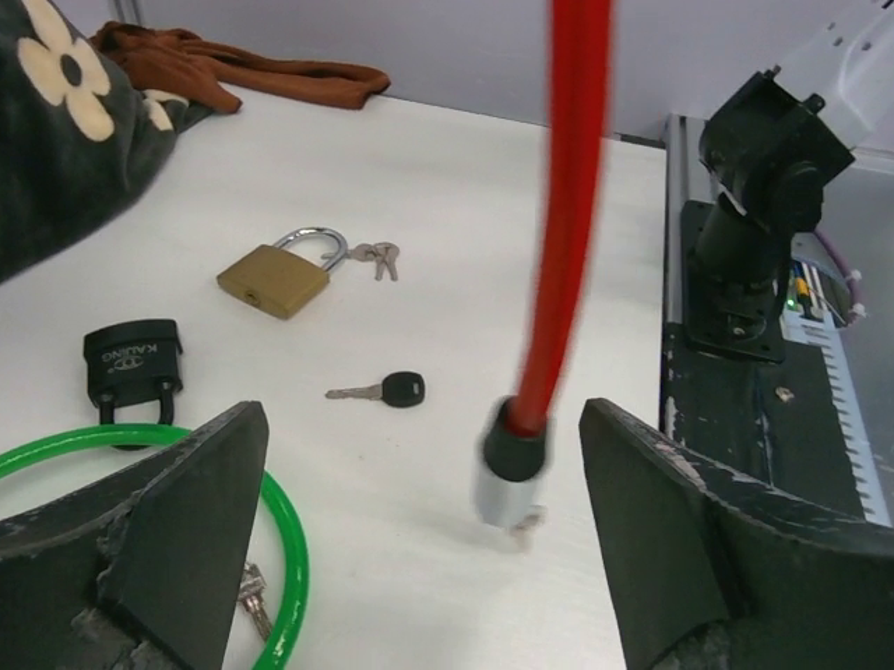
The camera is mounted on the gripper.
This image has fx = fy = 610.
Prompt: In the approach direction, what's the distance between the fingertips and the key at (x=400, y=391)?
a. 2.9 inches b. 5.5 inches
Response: b

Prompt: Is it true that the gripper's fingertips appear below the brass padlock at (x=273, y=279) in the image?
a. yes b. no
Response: a

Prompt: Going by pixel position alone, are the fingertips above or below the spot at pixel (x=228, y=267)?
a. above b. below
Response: b

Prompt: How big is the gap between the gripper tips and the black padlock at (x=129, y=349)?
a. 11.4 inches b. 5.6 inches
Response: a

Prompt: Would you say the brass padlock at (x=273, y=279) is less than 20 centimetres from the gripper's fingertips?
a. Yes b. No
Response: b

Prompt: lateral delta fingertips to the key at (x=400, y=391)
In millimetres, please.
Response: 18 millimetres left

